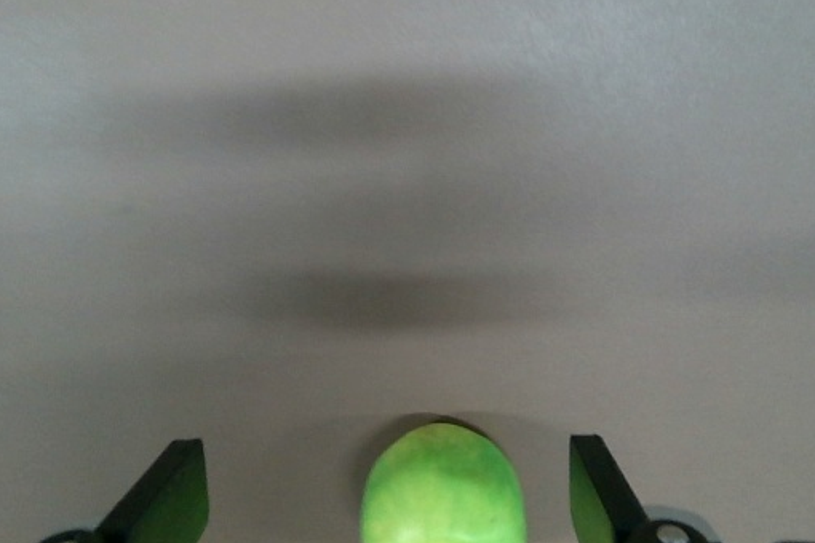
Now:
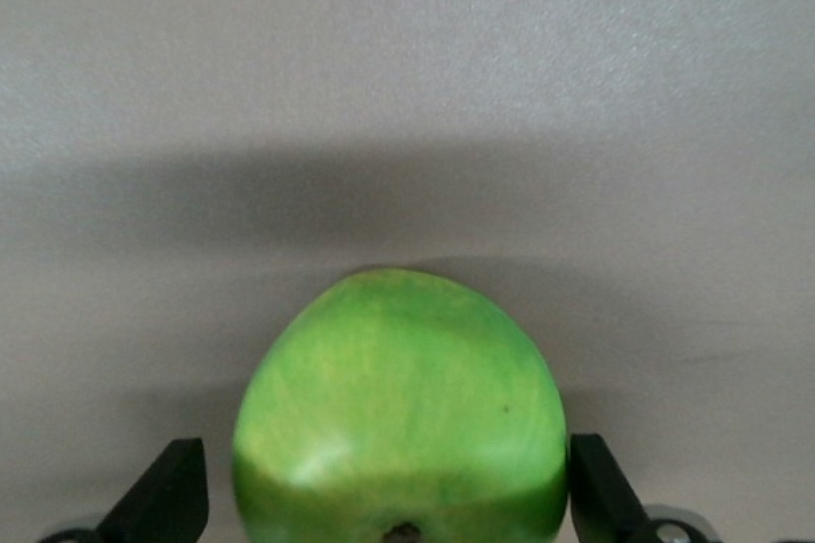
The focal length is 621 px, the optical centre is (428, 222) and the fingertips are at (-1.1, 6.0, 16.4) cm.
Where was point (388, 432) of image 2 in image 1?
[440, 530]
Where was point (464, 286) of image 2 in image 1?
[475, 434]
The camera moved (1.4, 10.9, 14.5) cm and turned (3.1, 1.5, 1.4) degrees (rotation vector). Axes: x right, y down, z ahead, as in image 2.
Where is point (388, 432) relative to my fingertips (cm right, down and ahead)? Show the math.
Same point in image 1: (440, 530)
Lens distortion: small
Without the rotation = (440, 530) rotated by (-3.1, -1.5, -1.4) degrees = (432, 573)
Disparity in y = 573 - 432 = 141 px
Pixels from centre = 573 - 222 = 351 px
Depth = (focal length * move down - pixels from centre * move ahead) / disparity = (621 * 10.9 - 351 * 14.5) / 141 = (6768.9 - 5089.5) / 141 = 1679.4 / 141 = 11.9 cm
Right of the camera = (x - centre x) * depth / focal length = (388 - 428) * 11.9 / 621 = -0.8 cm
Down from the camera = (y - centre y) * depth / focal length = (432 - 222) * 11.9 / 621 = 4.0 cm
From the fingertips = (right, down, depth) - fingertips = (-0.8, 4.0, 11.9) - (-1.1, 6.0, 16.4) = (0.3, -2.0, -4.5) cm
Would closing now pinch that exact spot? no
